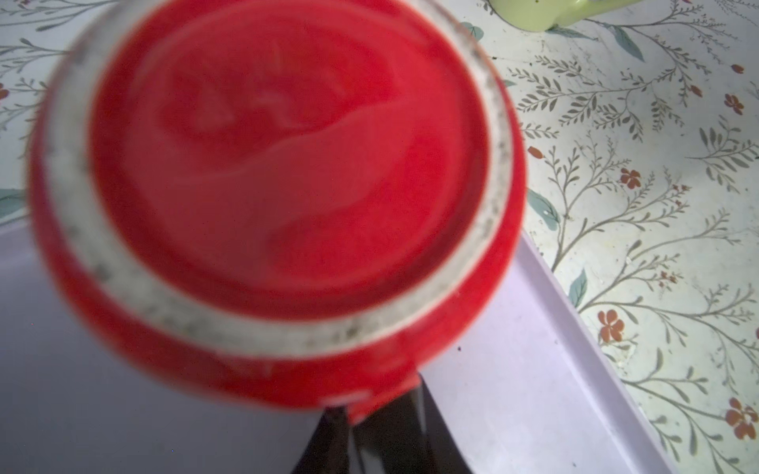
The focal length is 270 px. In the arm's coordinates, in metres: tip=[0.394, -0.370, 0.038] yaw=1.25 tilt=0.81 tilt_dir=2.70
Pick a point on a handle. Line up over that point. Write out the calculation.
Handle: at (360, 403)
Spot straight below the gripper: (371, 382)
Gap right in the picture ≈ -0.008 m
Gap up in the picture ≈ 0.002 m
Picture right, in the arm's axes = (cos(yaw), sin(yaw)) = (cos(1.25), sin(1.25)) = (0.315, 0.949)
Picture up, in the arm's axes = (-sin(yaw), cos(yaw)) = (-0.949, 0.315)
Move = gap right × picture right + gap up × picture up = -0.008 × (0.315, 0.949) + 0.002 × (-0.949, 0.315) = (-0.004, -0.007) m
Target = tip + move = (0.394, -0.370) + (-0.004, -0.007) = (0.390, -0.377) m
Distance to move = √((-0.004)² + (-0.007)²) = 0.008 m
Already lined up (within 0.02 m)? 0.008 < 0.02, so yes
